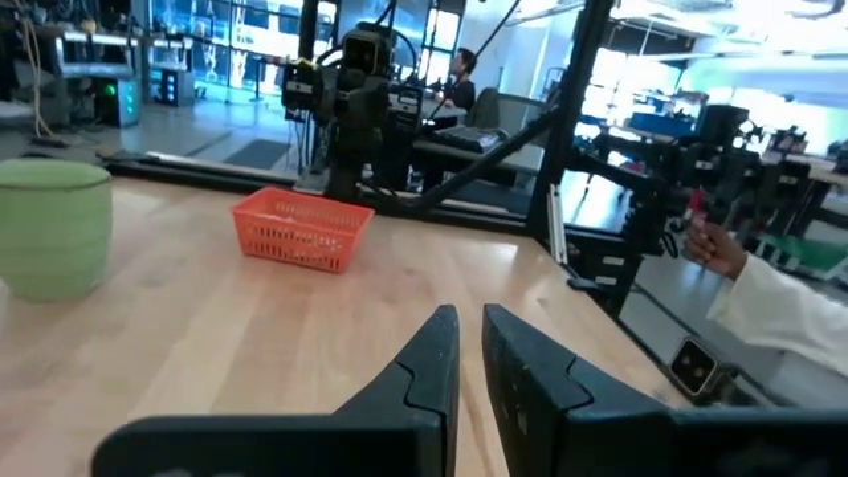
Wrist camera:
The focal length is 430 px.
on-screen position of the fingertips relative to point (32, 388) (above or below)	above
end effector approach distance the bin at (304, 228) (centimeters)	36.0
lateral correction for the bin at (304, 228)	left
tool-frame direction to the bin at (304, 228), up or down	down
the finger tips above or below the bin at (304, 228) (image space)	below
